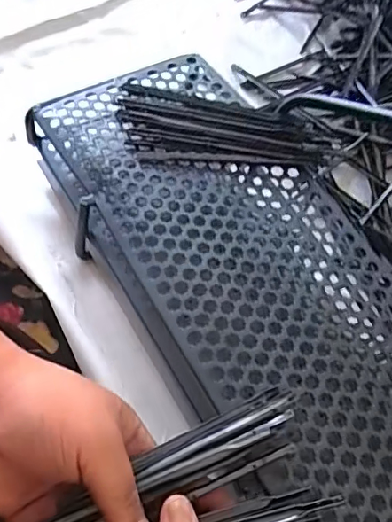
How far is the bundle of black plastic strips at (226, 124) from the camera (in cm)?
35.1
